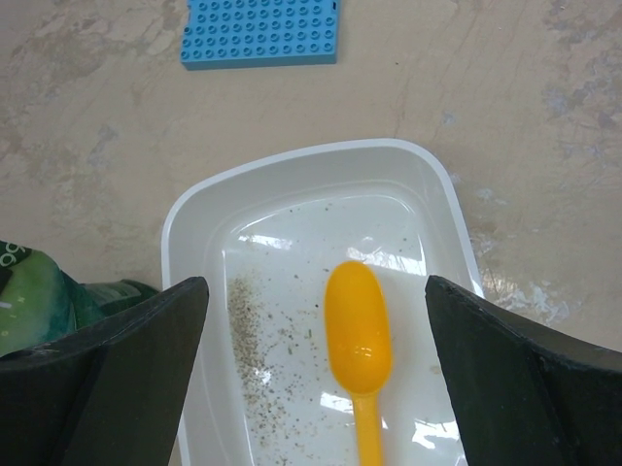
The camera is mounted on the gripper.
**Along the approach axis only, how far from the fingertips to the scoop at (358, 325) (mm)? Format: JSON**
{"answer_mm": 77}

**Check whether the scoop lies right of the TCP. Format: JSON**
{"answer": true}

